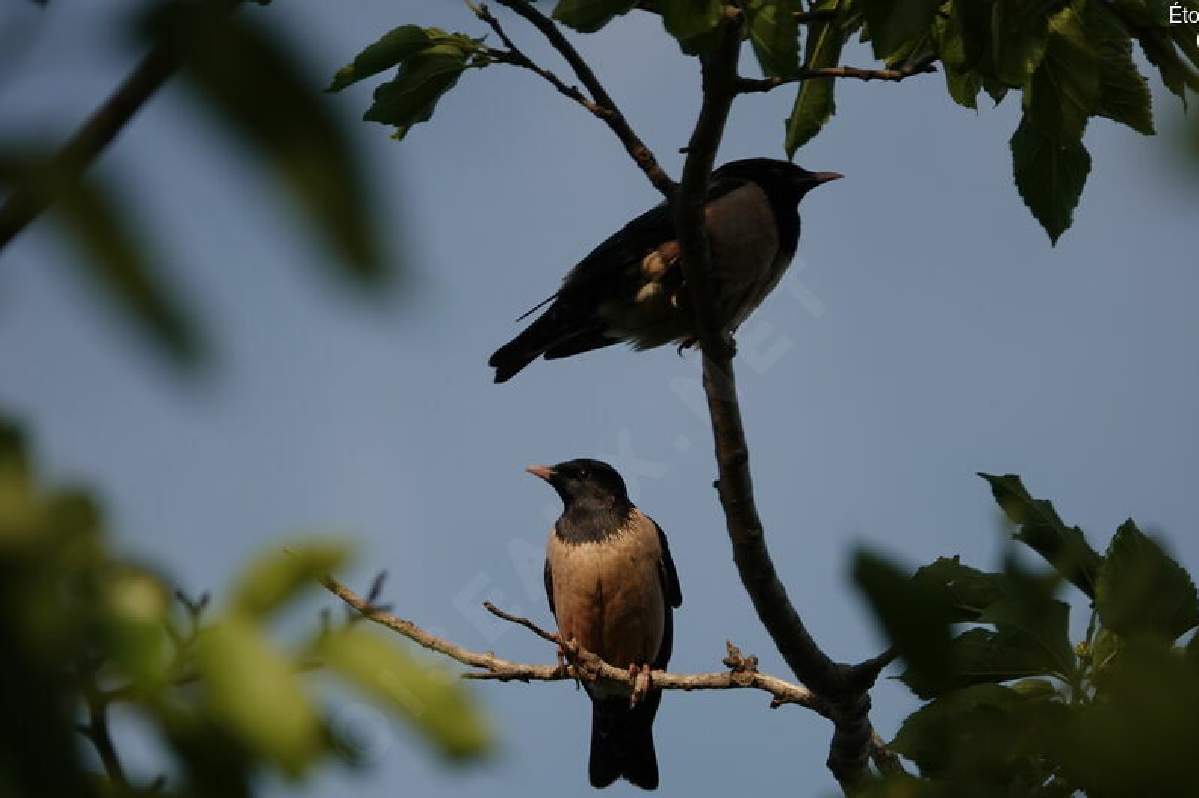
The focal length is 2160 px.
Not the length, the width: how wide is the perched bird @ (655, 275)?
82 mm.
Which one is deeper in the image, the tree branch @ (737, 458) or the perched bird @ (655, 275)?
The perched bird.
What is the length of the perched bird @ (655, 275) at its widest or tallest, whichever is longer?
228 mm.
